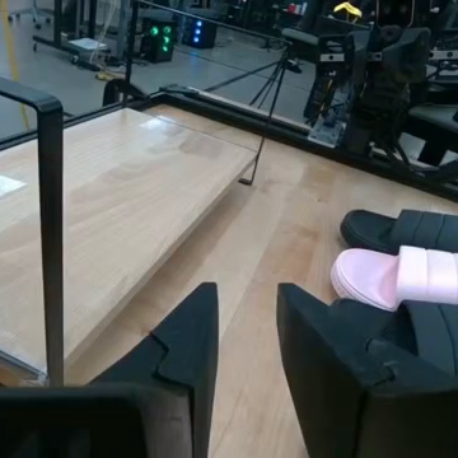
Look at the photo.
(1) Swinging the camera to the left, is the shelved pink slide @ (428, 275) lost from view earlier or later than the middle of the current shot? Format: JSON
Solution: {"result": "earlier"}
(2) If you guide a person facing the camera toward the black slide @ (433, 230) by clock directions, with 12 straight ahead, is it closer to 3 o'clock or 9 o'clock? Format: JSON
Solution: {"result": "9 o'clock"}
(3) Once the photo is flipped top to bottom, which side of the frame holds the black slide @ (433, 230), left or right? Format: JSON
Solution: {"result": "right"}
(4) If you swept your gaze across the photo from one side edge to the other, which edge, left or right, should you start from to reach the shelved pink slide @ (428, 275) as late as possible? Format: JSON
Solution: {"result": "left"}
